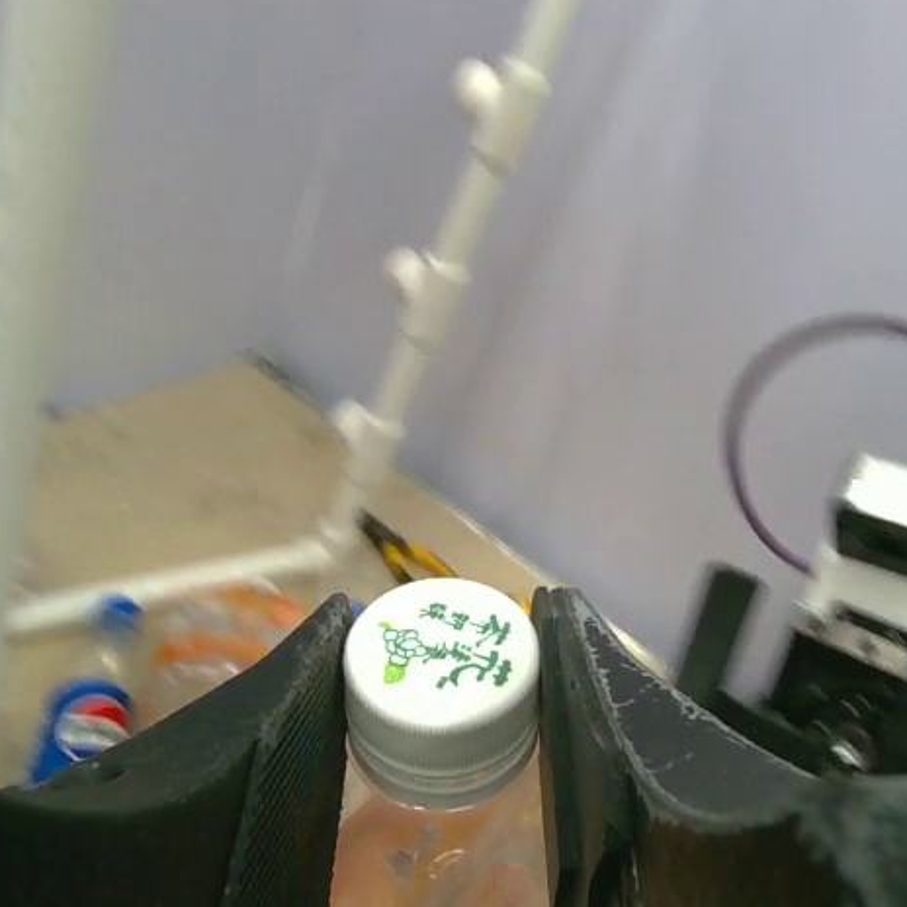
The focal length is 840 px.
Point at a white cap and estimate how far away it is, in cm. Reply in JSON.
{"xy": [442, 642], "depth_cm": 12.3}
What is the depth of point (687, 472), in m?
0.87
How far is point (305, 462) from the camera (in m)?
0.93
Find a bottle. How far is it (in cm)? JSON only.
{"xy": [86, 726], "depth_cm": 52.8}
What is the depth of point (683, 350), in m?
0.83
